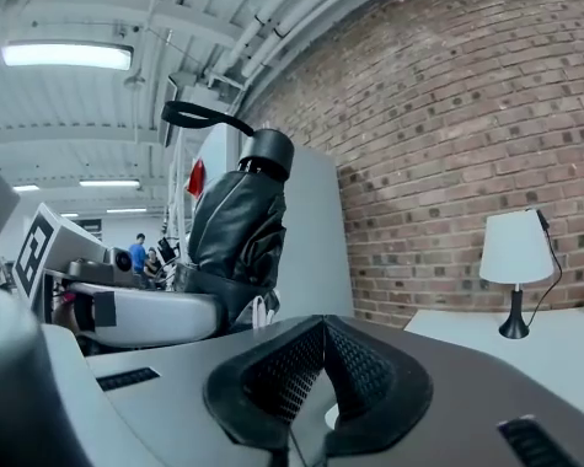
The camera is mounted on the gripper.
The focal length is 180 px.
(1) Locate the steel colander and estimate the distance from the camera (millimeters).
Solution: I can't tell, because I don't see any steel colander.
